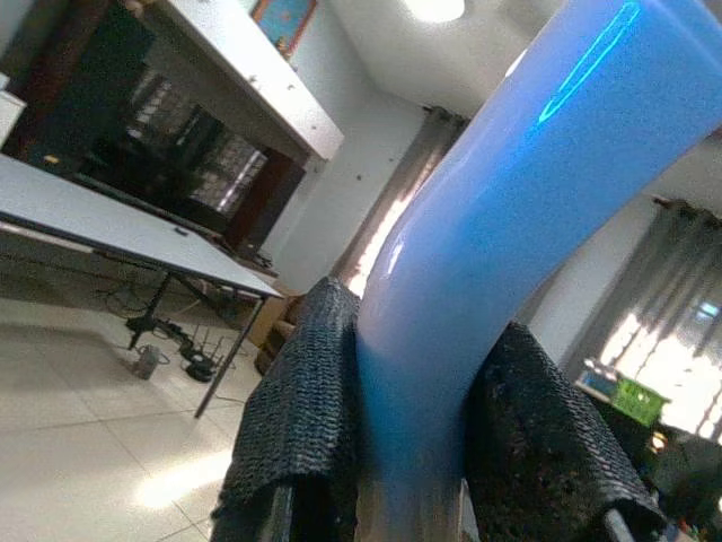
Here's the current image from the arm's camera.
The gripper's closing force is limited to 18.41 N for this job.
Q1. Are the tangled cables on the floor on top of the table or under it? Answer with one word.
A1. Under

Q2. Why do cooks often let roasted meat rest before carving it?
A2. Resting lets the juices settle back through the meat, so less runs out when it is cut.

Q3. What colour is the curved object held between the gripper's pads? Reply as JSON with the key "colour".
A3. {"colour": "blue"}

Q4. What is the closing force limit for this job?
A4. The closing force limit is 18.41 N.

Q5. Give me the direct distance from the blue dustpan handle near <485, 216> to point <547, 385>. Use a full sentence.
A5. distance from the blue dustpan handle near <485, 216> to point <547, 385> is roughly 1.0in

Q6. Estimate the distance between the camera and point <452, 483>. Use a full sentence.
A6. The distance between the camera and point <452, 483> comes out to 2.9in.

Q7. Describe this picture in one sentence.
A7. A gripper with dark, textured pads holds a smooth, curved blue object in a tilted view of a room with a white-topped table, a large dark screen, curtained windows and a tiled floor.

